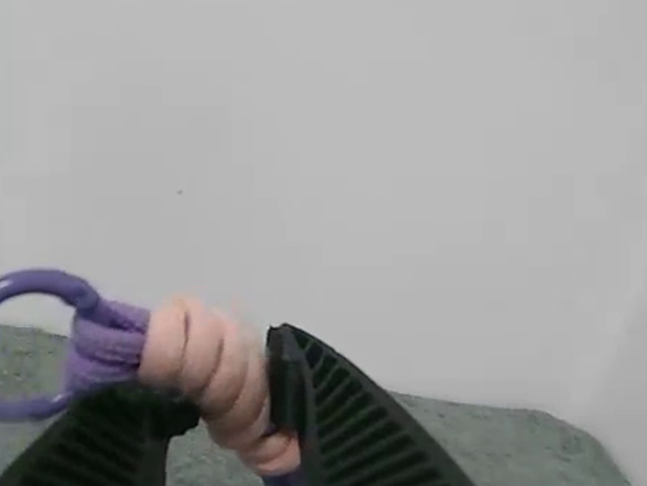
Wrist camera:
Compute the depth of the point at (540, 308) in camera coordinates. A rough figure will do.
I'd estimate 25 inches.
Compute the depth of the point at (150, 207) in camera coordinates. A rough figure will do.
I'd estimate 18 inches.
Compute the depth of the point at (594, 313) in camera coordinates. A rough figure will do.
I'd estimate 26 inches.
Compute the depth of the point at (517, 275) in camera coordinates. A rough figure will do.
I'd estimate 24 inches.
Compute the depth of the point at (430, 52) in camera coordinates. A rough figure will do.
I'd estimate 20 inches.
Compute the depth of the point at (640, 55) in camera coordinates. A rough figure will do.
I'd estimate 23 inches.
